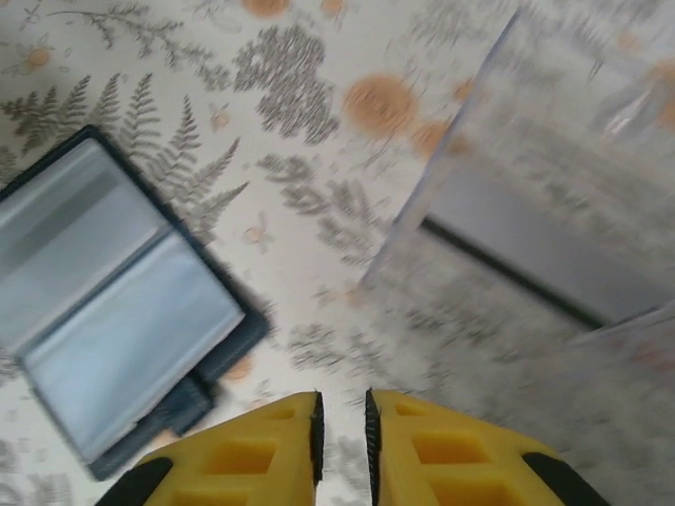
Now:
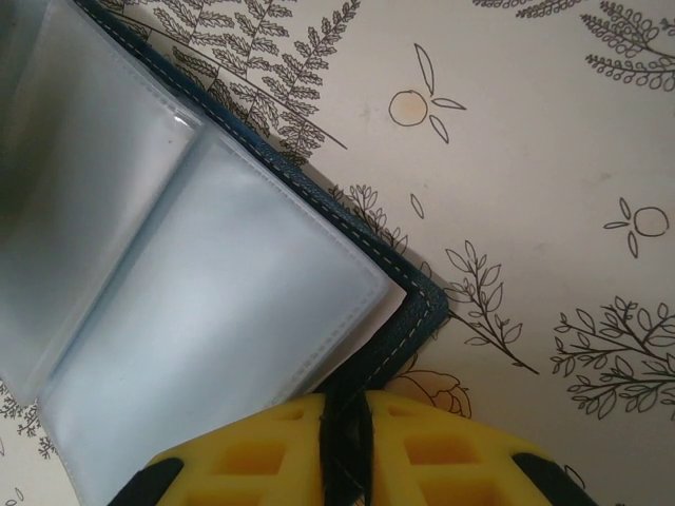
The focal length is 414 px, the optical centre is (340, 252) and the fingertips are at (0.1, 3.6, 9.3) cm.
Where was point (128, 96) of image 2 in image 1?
[131, 204]
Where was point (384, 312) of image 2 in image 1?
[233, 324]
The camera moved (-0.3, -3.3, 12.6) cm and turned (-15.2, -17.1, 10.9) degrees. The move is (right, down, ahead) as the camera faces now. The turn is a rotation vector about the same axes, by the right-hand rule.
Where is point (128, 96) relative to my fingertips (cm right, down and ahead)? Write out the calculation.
Same point in image 1: (131, 204)
Lens distortion: small
Without the rotation = (131, 204) rotated by (15.2, 17.1, -10.9) degrees = (247, 126)
Parallax in x = 247 - 128 = 119 px
Pixels from centre = 247 - 340 = -93 px
Depth = (focal length * move right - pixels from centre * move ahead) / parallax = (414 * (-0.3) - (-93) * 12.6) / 119 = (-124.2 - (-1171.8)) / 119 = 1047.6 / 119 = 8.8 cm
Right of the camera = (x - centre x) * depth / focal length = (128 - 340) * 8.8 / 414 = -4.5 cm
Down from the camera = (y - centre y) * depth / focal length = (96 - 252) * 8.8 / 414 = -3.3 cm
Offset = (right, down, depth) - fingertips = (-4.5, -3.3, 8.8) - (0.1, 3.6, 9.3) = (-4.6, -6.9, -0.5) cm
Between the fingers? no
